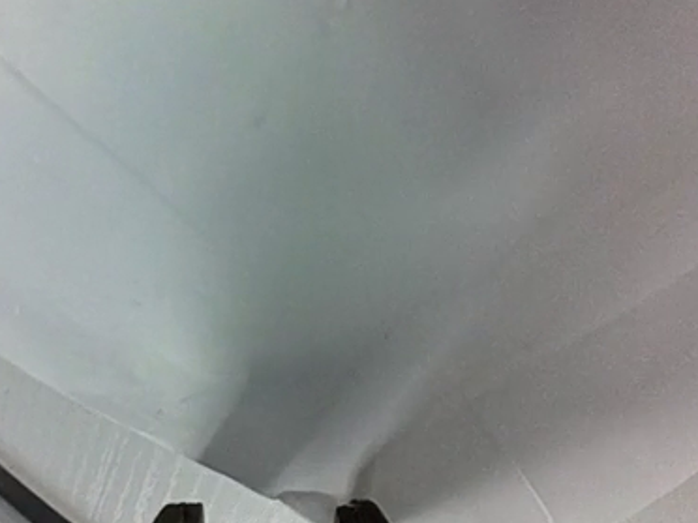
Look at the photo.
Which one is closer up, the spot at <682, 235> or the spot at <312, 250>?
spot at <682, 235>
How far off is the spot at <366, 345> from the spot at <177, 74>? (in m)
0.060
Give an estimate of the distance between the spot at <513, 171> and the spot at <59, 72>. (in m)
0.090
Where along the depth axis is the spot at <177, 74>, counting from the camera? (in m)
0.110
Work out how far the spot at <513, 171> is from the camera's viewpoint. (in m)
0.098
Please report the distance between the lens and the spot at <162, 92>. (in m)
0.112
